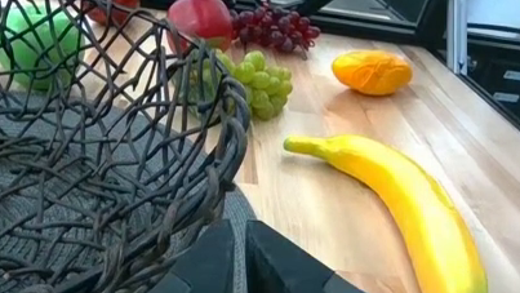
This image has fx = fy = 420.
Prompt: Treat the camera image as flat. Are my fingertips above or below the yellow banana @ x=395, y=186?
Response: below

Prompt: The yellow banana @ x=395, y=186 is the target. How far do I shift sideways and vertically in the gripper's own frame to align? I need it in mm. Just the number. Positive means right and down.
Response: +114, +50

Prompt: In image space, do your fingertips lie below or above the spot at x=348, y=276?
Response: above

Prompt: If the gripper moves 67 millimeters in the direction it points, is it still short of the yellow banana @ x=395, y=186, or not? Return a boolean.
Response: true

